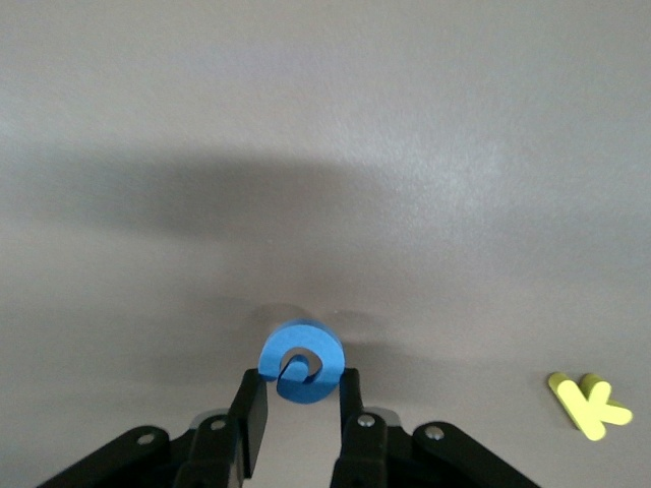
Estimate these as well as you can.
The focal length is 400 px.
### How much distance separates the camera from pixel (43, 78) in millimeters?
157 mm.

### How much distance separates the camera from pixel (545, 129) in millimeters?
161 mm.

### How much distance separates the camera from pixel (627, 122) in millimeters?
161 mm.

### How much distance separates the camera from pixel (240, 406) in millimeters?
129 mm.

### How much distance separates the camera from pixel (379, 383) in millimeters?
176 mm.

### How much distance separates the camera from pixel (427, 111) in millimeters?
160 mm.

